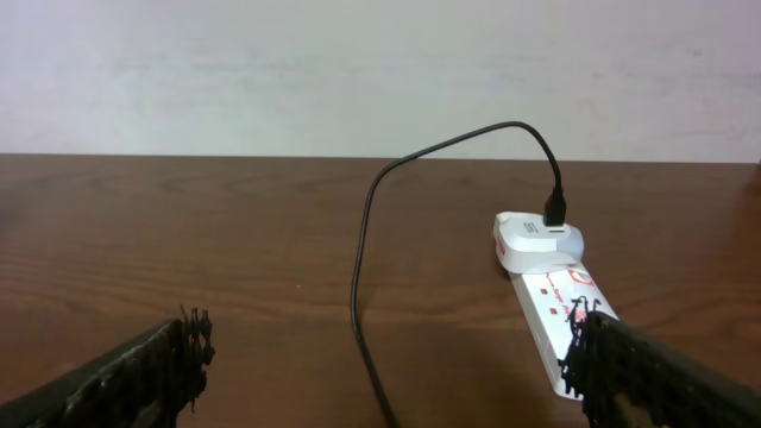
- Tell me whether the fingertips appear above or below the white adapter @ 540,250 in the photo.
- In the photo, the fingertips are below the white adapter @ 540,250.
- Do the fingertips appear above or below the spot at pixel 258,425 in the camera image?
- In the camera image, the fingertips are above the spot at pixel 258,425.
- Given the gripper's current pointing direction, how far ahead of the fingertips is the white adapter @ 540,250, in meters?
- Around 0.211 m forward.
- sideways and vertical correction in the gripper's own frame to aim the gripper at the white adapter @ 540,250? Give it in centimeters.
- The gripper should go 13.7 cm to the right and 9.3 cm down.
